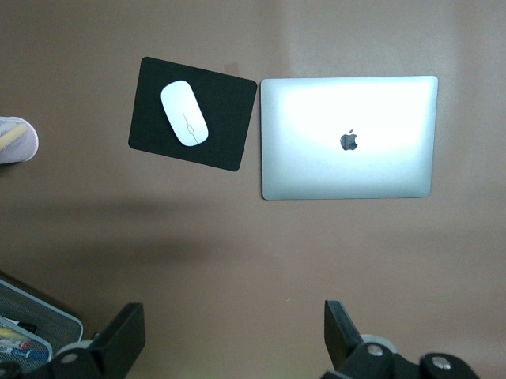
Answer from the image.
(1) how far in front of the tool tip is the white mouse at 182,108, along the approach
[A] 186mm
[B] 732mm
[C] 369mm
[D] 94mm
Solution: [C] 369mm
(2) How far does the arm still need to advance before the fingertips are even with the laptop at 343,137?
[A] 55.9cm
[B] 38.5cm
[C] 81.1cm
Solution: [B] 38.5cm
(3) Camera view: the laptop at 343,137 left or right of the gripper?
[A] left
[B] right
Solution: [B] right
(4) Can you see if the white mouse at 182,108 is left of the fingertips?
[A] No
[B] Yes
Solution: [B] Yes
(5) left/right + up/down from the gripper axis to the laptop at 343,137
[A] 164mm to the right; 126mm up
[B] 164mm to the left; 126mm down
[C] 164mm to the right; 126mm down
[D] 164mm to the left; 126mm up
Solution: [A] 164mm to the right; 126mm up
